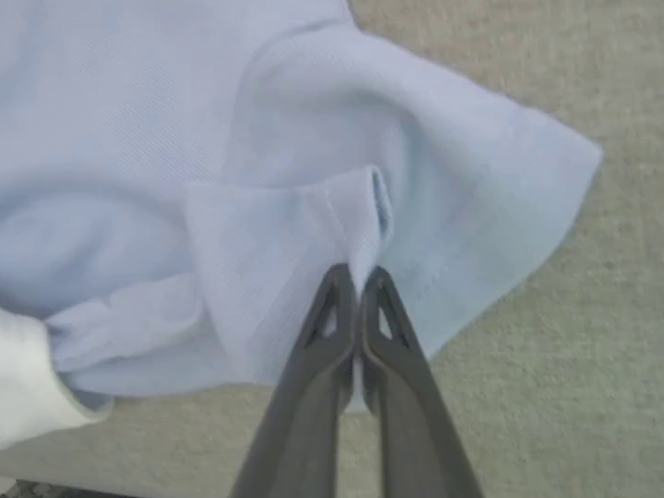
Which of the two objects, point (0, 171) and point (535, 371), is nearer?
point (535, 371)

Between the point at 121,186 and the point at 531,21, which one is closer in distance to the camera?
the point at 531,21

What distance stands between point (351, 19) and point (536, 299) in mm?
84

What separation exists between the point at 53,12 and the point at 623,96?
0.536 feet

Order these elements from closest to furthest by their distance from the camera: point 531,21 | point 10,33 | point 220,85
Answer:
1. point 531,21
2. point 220,85
3. point 10,33

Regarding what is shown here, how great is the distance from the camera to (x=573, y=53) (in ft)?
0.333

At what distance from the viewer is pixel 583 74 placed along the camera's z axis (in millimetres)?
102

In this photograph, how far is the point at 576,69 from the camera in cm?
10.2

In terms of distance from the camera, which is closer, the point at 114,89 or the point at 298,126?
the point at 298,126

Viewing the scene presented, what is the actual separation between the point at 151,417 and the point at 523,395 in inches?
5.44

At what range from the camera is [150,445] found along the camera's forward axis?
188mm

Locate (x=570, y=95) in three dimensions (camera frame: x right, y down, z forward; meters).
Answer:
(0.056, -0.036, 0.104)

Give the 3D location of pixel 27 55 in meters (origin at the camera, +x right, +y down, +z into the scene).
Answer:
(-0.099, -0.063, 0.147)

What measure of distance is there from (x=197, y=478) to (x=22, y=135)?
0.140 meters

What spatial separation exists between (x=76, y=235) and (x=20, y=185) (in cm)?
2.7

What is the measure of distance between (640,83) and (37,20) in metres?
0.173

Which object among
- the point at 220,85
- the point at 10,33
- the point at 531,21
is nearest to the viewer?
the point at 531,21

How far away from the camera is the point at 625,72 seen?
0.099 m

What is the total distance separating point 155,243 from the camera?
144 mm

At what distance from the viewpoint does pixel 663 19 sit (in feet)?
0.307

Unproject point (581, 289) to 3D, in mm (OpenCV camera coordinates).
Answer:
(62, 10, 113)

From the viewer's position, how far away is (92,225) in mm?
149

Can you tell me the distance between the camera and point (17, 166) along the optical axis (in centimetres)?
15.2
